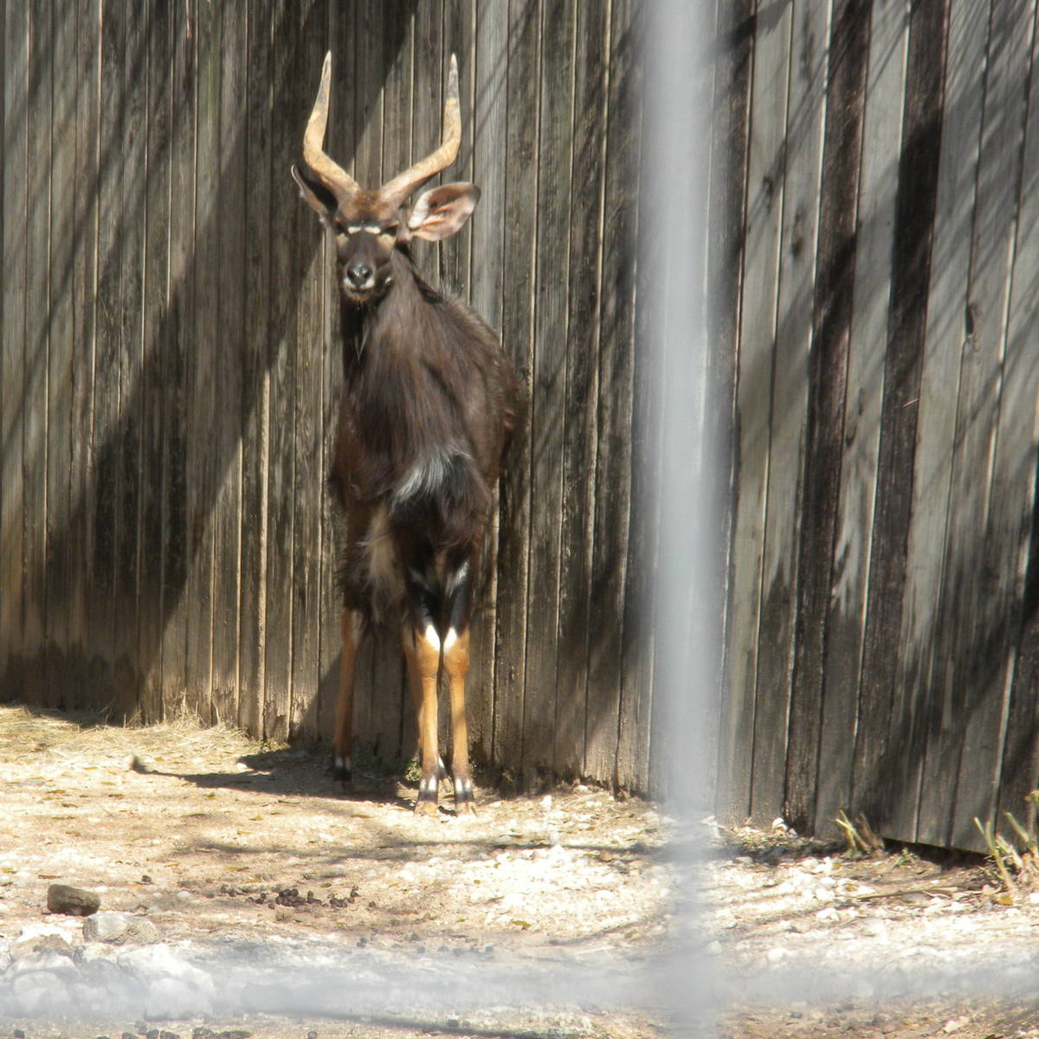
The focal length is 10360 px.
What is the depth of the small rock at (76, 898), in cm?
1950.0
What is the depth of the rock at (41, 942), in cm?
1775.0
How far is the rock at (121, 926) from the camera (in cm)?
1815.0
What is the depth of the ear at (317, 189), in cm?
2165.0
